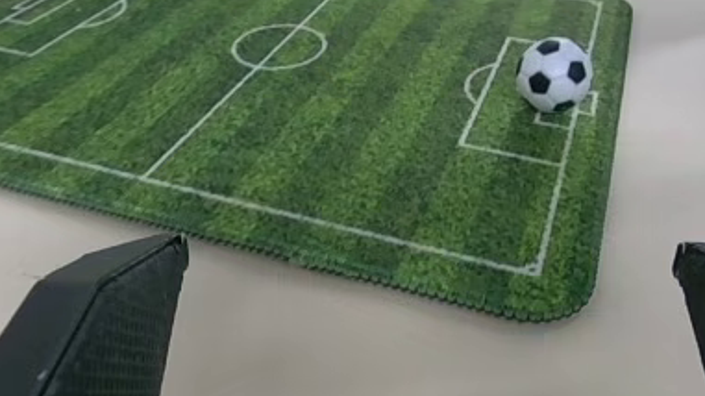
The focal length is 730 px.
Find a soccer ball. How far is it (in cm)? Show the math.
Pixel: (556, 67)
Edges: (517, 74), (591, 74)
Apparent size = 591 − 517 = 74 px
Actual size ≈ 2.3 cm
Distance = focal length × actual size ÷ apparent size = 730 × 2.3 ÷ 74 = 22.7 cm
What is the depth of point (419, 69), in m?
0.250
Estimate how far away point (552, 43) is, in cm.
22.7
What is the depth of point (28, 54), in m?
0.250
